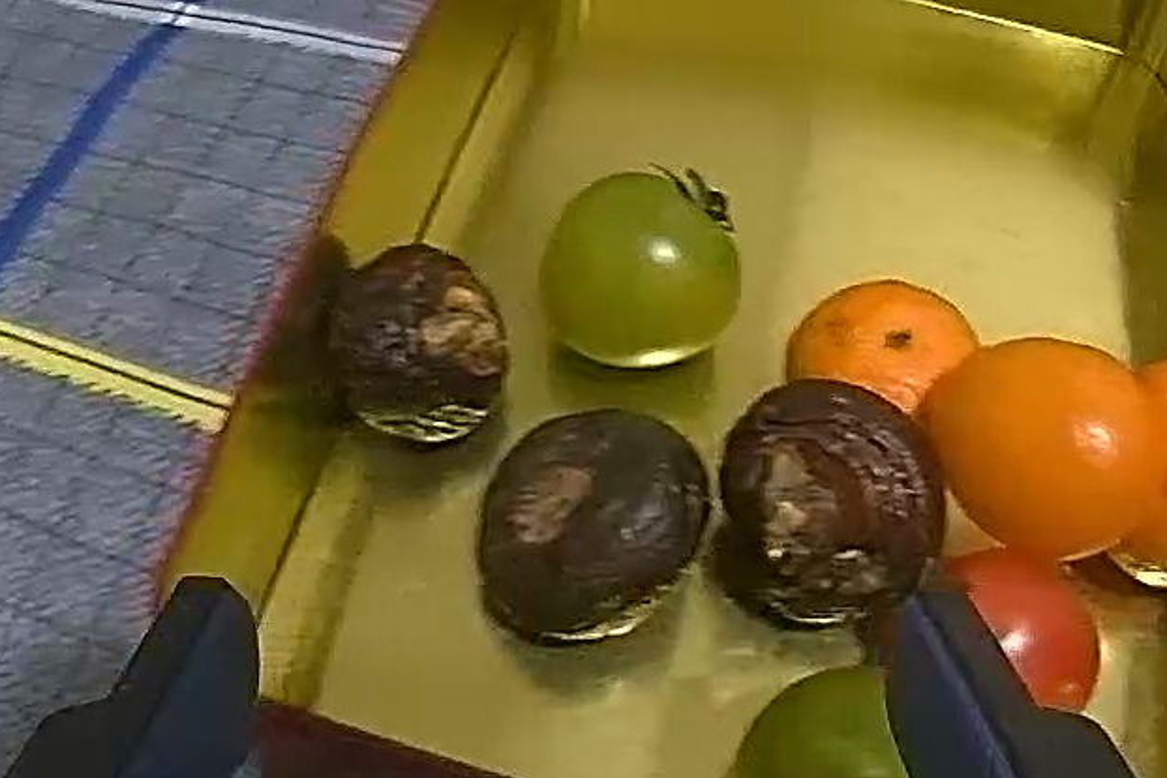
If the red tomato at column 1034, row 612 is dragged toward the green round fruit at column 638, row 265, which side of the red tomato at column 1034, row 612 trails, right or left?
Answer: right
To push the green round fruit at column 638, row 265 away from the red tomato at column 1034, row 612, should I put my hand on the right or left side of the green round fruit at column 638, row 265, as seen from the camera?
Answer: right
